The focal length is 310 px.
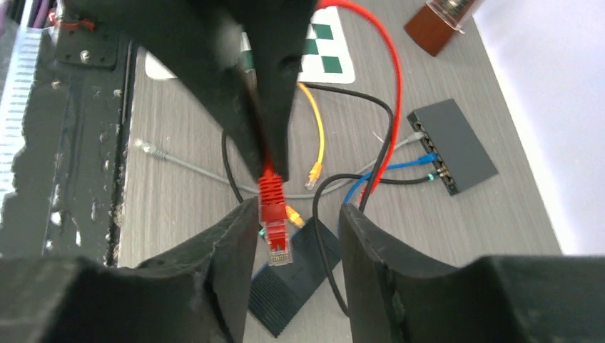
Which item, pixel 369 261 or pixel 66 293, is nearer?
pixel 66 293

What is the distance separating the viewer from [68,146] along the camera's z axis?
1.235 feet

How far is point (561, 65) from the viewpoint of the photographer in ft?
1.853

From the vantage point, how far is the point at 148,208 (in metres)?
0.380

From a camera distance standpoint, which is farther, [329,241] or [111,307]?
[329,241]

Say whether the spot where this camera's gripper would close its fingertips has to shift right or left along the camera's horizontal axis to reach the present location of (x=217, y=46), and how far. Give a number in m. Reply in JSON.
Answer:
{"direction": "left", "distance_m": 0.023}

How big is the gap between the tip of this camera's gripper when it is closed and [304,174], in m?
0.306

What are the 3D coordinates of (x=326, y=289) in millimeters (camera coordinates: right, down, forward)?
(29, 153, 406)

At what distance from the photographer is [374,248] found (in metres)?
0.087

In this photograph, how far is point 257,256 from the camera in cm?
39.6

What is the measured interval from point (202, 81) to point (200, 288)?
67mm

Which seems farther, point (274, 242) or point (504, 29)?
point (504, 29)

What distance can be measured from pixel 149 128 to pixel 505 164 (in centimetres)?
61.6

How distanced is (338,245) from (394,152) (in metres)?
0.201

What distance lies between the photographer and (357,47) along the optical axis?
1.903 feet

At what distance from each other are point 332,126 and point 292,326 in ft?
0.976

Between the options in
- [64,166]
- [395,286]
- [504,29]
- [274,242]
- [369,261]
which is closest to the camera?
[395,286]

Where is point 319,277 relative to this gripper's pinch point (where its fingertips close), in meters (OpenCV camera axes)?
(0.022, 0.113, 0.233)

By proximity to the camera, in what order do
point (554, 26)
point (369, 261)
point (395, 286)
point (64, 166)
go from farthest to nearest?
point (554, 26), point (64, 166), point (369, 261), point (395, 286)

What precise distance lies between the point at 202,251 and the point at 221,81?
2.22 inches

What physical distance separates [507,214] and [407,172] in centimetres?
20.3

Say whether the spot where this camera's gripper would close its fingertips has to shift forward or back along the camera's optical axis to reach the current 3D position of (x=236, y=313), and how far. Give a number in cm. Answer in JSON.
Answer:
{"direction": "back", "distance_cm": 4.7}

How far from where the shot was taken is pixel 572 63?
1.798 feet

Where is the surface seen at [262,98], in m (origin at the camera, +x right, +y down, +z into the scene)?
(-0.015, -0.028, 0.115)

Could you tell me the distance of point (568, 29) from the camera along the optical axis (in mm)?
555

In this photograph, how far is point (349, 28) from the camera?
59.2 cm

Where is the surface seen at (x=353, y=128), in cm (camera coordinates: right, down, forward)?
(8.1, -7.3, 51.1)
